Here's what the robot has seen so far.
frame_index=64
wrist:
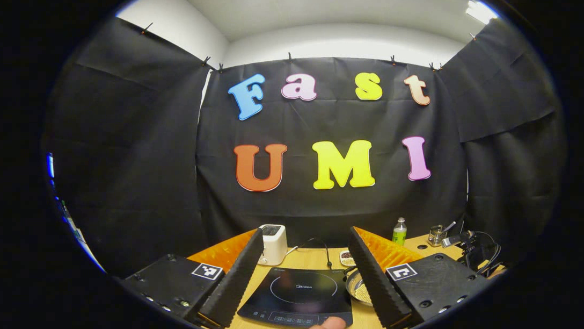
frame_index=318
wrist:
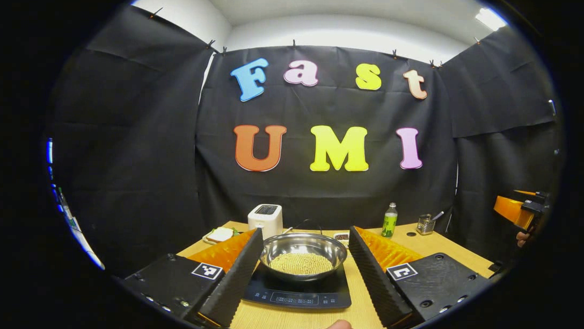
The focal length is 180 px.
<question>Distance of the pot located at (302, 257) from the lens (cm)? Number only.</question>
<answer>48.9</answer>
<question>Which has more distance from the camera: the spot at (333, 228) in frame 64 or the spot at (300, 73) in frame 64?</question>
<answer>spot at (300, 73) in frame 64</answer>
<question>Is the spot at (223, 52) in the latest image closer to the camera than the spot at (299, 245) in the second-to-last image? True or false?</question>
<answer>False.</answer>
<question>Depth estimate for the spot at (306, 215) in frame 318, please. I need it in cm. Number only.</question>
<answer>94.7</answer>
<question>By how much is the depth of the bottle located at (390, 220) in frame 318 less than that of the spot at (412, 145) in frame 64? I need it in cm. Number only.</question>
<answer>20.7</answer>
